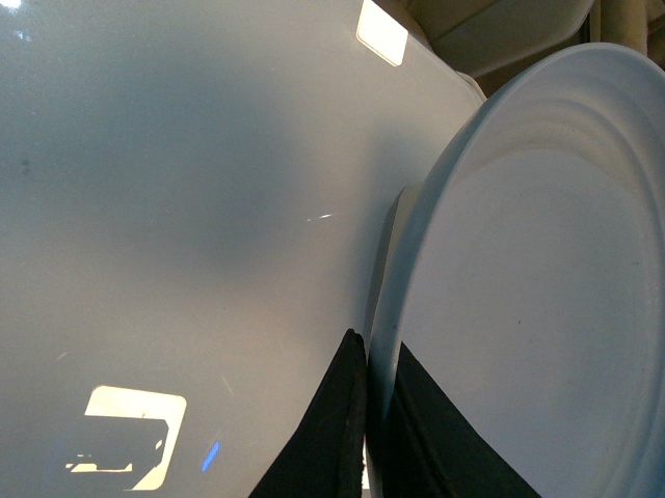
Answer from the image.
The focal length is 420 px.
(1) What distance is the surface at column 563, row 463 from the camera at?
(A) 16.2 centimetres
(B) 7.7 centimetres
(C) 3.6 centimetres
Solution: (A)
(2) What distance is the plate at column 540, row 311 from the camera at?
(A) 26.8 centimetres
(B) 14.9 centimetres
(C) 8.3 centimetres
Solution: (B)
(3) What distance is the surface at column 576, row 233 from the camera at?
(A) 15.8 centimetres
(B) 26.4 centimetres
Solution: (A)
